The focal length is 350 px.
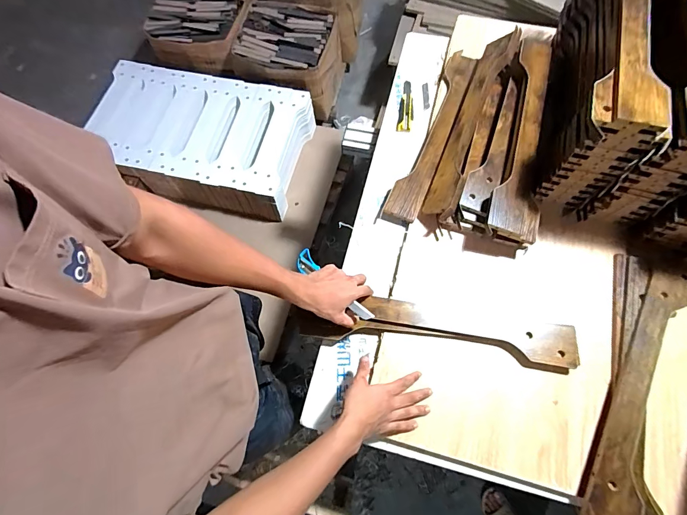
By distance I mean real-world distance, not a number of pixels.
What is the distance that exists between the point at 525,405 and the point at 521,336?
13.6 cm

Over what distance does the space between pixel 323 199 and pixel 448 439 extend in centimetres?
114.9

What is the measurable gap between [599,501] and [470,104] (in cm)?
85.4

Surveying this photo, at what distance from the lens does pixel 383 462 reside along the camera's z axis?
129.1cm

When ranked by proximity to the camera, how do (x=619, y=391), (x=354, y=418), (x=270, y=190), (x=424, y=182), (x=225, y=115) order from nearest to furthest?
1. (x=354, y=418)
2. (x=619, y=391)
3. (x=424, y=182)
4. (x=270, y=190)
5. (x=225, y=115)

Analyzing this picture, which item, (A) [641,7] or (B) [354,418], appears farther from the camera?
(A) [641,7]

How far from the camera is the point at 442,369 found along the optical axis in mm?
727

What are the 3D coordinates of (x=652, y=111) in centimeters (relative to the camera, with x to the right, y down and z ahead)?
(50.8, -24.0, 57.7)

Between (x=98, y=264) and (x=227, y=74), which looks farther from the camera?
(x=227, y=74)

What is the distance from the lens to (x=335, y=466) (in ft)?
1.642

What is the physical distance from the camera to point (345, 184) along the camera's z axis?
5.223 feet

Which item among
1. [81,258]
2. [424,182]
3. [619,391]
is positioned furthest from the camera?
[424,182]

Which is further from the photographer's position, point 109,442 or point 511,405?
point 511,405

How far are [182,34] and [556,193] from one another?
1.711 m

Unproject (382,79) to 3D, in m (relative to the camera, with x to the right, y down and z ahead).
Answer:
(0.229, -1.033, 2.033)

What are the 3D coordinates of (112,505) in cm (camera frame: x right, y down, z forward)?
(-19.1, 20.5, 28.9)

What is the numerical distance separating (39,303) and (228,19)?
1.833 meters

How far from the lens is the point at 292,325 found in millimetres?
1346

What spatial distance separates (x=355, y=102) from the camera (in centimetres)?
200.1

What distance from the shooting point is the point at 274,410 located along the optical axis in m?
0.652

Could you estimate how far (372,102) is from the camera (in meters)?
2.108

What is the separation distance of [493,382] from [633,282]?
365mm

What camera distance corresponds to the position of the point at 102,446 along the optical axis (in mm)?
293
